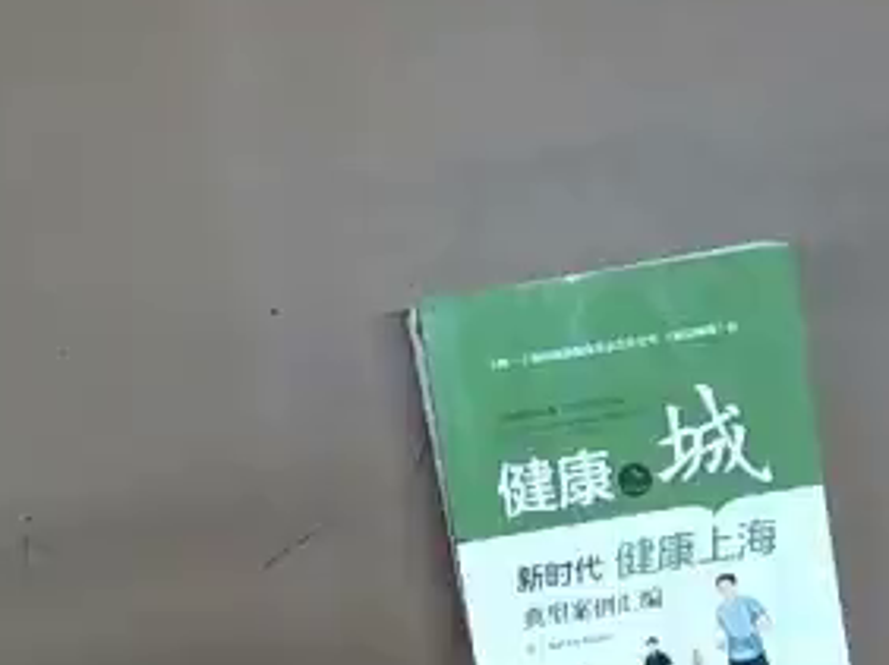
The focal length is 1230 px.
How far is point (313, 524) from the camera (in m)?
0.60
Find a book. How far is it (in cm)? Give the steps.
Position in the image: (619, 414)
Opposite edges: (455, 553), (823, 497)
Span in pixels = sqrt((823 - 455)^2 + (553 - 497)^2) = 372 px
Real span: about 17.2 cm
Depth = focal length * real span / span in pixels = 1230 * 17.2 / 372 = 56.9 cm
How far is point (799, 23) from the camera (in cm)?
60.3
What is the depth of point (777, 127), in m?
0.60
